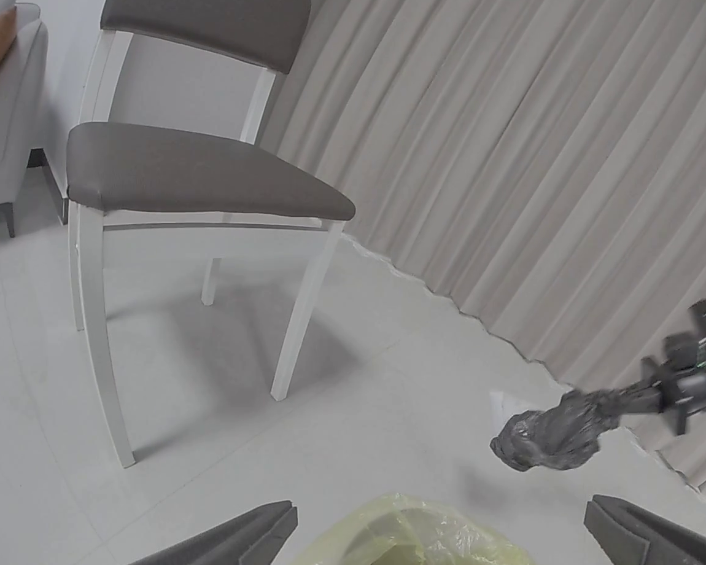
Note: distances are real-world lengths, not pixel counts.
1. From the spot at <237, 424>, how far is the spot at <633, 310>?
Roughly 1.438 m.
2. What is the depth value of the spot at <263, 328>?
It's 0.872 m away.
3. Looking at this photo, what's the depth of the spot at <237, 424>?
Depth: 0.582 m.
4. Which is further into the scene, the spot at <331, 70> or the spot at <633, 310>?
The spot at <331, 70> lies farther out.
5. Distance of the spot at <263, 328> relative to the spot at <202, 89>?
Looks like 1.671 m.
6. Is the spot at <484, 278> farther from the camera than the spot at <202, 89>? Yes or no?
No.
